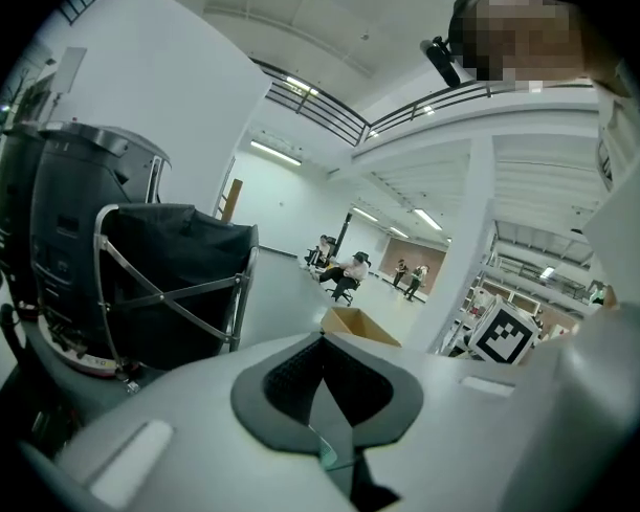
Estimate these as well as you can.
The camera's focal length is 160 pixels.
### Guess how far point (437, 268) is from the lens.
About 4.22 m

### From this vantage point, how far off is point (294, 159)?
About 3.13 m

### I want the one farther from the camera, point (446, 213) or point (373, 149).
Point (446, 213)

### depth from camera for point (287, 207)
About 3.90 m

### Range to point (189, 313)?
About 0.39 m

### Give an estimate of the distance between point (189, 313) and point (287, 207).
About 3.81 m

